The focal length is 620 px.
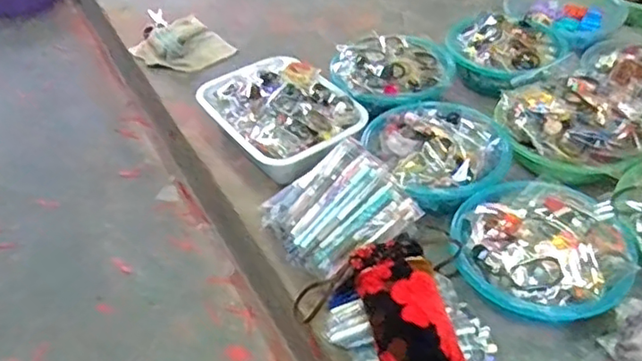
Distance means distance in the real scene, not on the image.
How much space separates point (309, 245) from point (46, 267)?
2.273 ft

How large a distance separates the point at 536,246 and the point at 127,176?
0.983 meters

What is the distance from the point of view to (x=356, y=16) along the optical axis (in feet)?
4.762

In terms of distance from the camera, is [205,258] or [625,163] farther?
[205,258]

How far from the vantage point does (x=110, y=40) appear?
1626mm

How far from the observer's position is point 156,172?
1399 mm

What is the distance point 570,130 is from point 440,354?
439mm

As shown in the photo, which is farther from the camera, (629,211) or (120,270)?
(120,270)

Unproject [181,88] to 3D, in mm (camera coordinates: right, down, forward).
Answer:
(-269, -178, 1192)

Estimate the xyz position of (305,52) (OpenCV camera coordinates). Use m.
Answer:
(-0.035, -0.288, 1.381)

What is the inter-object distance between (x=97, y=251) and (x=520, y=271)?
870 millimetres

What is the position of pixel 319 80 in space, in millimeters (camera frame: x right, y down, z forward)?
(-2, -175, 1082)

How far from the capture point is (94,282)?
46.64 inches

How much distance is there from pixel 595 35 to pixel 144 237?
1026 millimetres

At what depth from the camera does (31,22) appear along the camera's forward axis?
2102 millimetres

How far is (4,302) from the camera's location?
1183 millimetres

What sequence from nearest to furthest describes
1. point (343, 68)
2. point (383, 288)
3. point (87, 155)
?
point (383, 288), point (343, 68), point (87, 155)

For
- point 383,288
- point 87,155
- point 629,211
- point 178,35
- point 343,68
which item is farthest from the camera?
point 87,155

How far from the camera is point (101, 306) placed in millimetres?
1160

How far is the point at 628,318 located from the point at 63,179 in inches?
51.27

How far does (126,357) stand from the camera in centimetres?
105.9

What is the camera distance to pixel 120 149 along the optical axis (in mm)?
1522

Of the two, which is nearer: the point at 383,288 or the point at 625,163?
the point at 383,288
